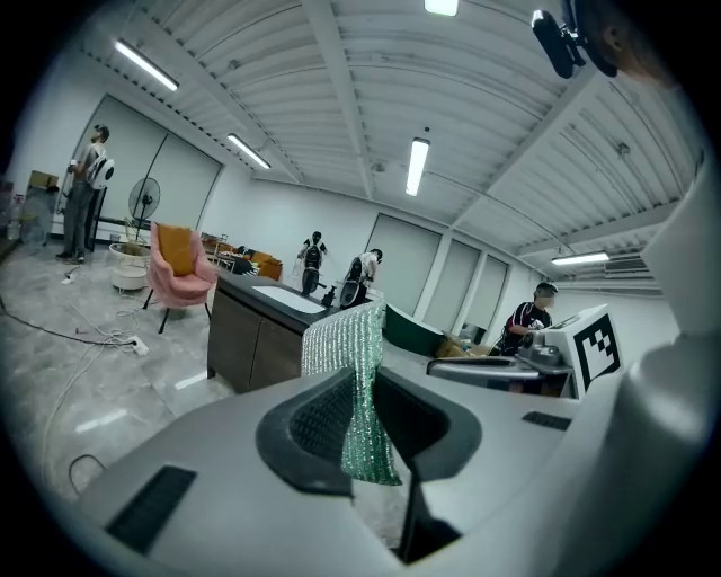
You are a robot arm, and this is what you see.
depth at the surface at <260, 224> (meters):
4.057
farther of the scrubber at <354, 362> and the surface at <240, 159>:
surface at <240, 159>
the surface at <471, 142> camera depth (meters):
1.345
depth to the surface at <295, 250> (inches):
155.1
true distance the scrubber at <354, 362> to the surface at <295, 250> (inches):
167.3
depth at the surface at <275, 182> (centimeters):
400.3
